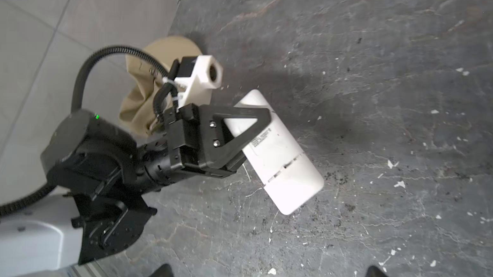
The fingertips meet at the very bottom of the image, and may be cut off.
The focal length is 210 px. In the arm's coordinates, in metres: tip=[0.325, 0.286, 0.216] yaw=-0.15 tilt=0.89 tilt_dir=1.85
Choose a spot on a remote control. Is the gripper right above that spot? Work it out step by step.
Remote control: at (283, 162)
Going straight down, the gripper lands at: (342, 243)
Error right in the picture ≈ -0.035 m
Error up in the picture ≈ 0.078 m
Picture right, in the arm's axes = (cos(yaw), sin(yaw)) = (cos(-0.15), sin(-0.15)) = (0.989, -0.149)
Picture up, in the arm's axes = (-sin(yaw), cos(yaw)) = (0.149, 0.989)
Move = error right · picture right + error up · picture up = -0.035 · (0.989, -0.149) + 0.078 · (0.149, 0.989) = (-0.023, 0.082) m
Goal = tip + move = (0.325, 0.286) + (-0.023, 0.082) = (0.302, 0.368) m
Length of the move = √((-0.023)² + 0.082²) = 0.085 m
Lined up (within 0.02 m)? 0.085 ≥ 0.02, so no
